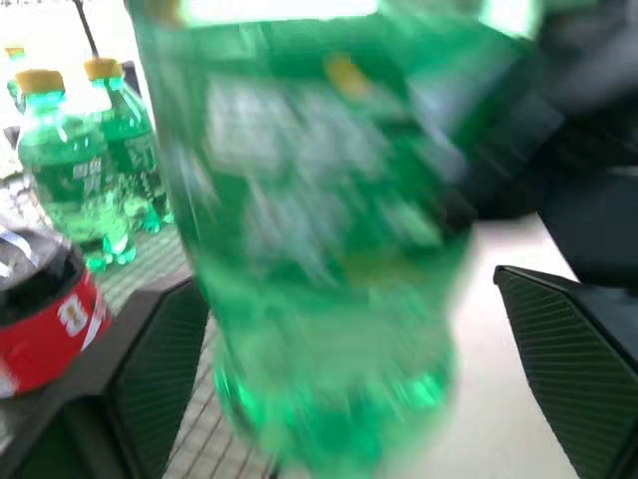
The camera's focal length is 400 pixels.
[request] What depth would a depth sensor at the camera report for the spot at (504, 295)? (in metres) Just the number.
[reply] 0.097
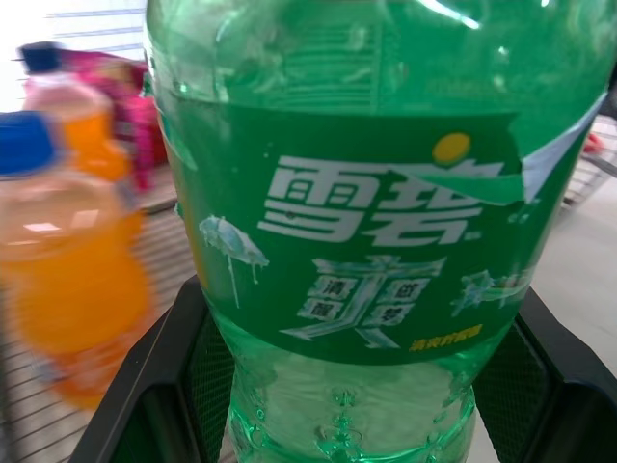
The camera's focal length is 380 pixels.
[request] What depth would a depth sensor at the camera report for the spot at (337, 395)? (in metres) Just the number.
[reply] 0.063
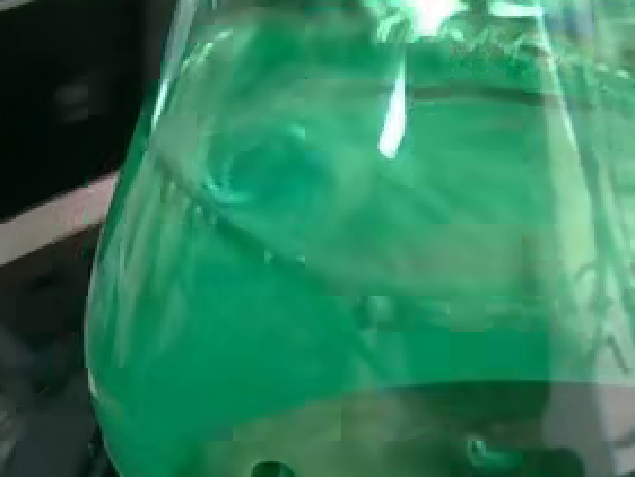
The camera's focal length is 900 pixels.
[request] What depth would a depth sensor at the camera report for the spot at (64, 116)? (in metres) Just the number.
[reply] 0.121
